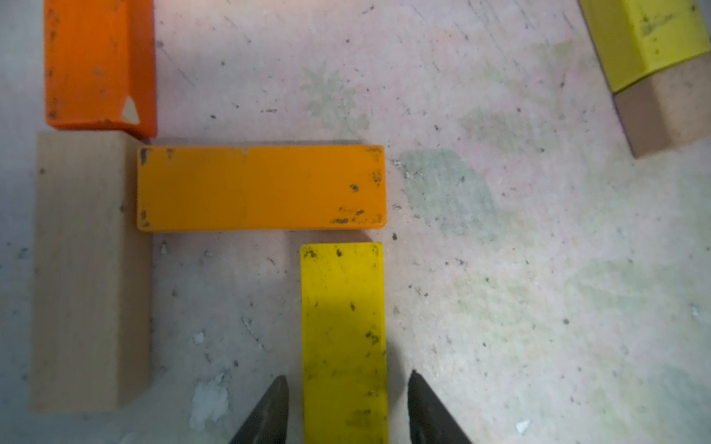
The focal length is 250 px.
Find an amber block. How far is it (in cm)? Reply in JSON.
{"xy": [261, 189], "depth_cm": 8.6}
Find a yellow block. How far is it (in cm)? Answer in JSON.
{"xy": [343, 326], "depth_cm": 8.4}
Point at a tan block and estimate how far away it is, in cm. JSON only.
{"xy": [82, 269], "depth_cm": 8.1}
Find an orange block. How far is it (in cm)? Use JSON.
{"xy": [92, 64], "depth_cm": 8.4}
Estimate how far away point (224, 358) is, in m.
0.095
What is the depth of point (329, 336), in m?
0.084
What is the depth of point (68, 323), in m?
0.080
